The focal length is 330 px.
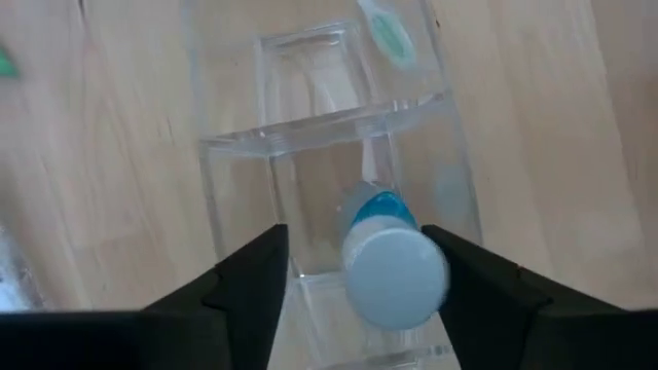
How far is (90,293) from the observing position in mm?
172

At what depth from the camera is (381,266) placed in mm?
76

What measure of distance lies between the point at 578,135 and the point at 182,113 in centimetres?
19.9

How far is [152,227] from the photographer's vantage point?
0.170m

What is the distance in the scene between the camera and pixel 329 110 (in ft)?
0.545

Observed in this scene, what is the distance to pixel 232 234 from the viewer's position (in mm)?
170

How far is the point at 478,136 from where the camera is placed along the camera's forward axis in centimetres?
16.7

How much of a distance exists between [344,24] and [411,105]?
5.2cm

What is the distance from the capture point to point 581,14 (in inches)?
6.41

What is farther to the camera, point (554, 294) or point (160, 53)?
point (160, 53)

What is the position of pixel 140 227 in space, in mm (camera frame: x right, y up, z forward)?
(-96, -23, 170)

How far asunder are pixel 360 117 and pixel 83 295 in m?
0.170

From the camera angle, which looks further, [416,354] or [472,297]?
[416,354]

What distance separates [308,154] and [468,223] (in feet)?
0.289

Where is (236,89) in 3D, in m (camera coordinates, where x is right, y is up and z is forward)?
(-0.045, 0.046, 0.166)

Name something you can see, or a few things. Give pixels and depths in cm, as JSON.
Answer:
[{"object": "white cap", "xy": [391, 269], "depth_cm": 7.6}, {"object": "toothbrushing station", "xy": [339, 154], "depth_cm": 16.7}]

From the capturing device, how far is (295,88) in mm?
165
